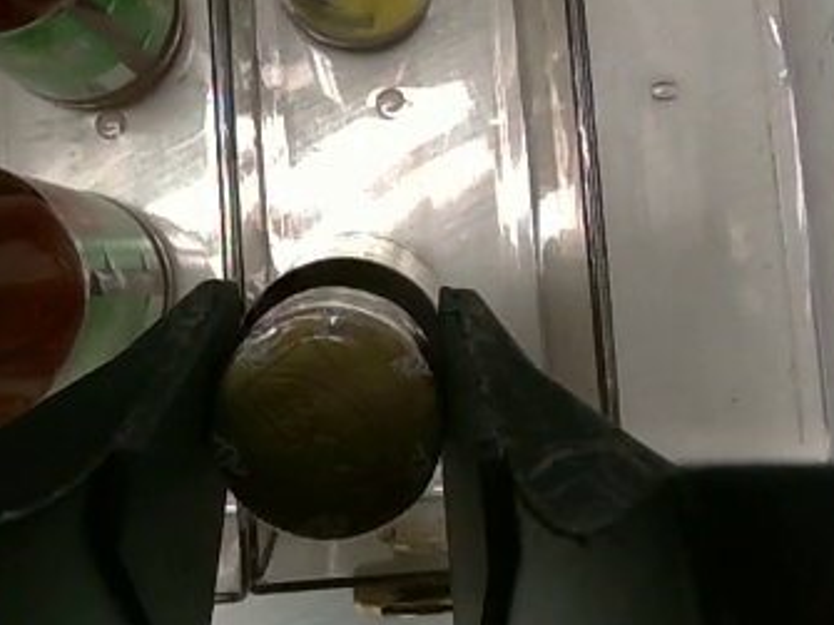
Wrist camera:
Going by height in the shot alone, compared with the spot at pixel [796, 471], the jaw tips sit higher.
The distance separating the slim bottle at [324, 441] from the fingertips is 0.038 m.
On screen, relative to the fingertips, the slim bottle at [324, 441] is lower.
